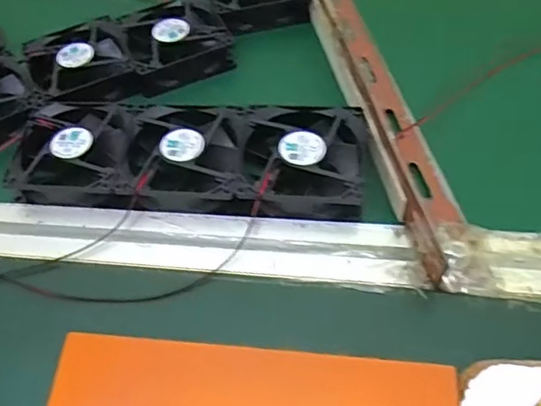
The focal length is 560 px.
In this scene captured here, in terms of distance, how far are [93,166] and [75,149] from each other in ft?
0.057

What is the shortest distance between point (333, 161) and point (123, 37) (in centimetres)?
20.2

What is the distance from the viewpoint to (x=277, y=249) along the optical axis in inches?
13.93

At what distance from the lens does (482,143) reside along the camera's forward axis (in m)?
0.567

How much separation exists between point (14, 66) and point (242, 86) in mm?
187

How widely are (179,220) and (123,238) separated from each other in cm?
3.8

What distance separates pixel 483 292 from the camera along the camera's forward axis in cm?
33.5

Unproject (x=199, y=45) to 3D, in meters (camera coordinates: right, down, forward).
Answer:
(-0.057, -0.125, 0.445)

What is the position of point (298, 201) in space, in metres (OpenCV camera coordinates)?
(0.017, -0.001, 0.359)

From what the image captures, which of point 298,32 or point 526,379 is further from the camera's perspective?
point 298,32

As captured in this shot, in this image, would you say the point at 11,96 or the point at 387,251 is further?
the point at 11,96

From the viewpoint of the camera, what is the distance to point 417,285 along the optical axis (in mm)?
336

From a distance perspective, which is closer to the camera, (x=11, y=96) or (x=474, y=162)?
(x=11, y=96)

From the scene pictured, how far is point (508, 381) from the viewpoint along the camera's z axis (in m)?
0.286

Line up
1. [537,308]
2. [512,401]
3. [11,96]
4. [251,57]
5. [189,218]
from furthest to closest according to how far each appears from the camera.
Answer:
[251,57]
[11,96]
[189,218]
[537,308]
[512,401]

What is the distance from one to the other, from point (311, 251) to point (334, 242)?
0.054 feet

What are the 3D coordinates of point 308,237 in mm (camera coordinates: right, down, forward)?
(23, 22, 359)

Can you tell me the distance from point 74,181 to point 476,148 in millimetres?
386

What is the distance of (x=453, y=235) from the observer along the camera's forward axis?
1.154 feet

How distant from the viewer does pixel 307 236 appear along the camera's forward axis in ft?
1.181

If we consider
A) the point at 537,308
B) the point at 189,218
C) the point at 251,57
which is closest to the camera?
the point at 537,308

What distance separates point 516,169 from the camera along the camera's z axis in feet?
1.839

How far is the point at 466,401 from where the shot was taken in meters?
0.282
